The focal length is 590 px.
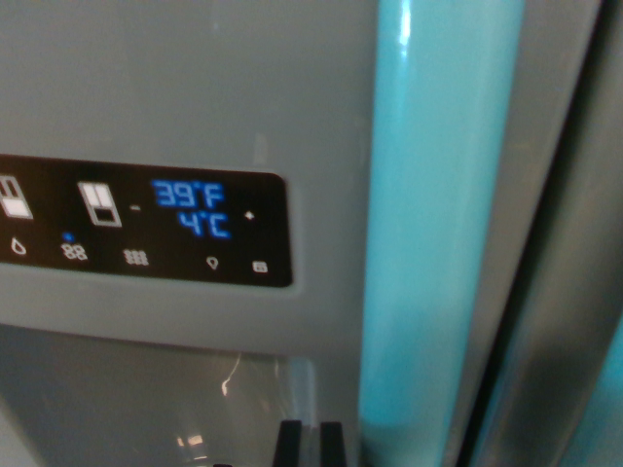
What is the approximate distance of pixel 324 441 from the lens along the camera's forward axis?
0.432 ft

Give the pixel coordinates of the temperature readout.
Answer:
(192, 207)

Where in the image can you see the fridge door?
[195,88]

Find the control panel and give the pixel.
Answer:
(146,229)

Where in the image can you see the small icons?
[136,258]

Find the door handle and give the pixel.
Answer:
(438,233)
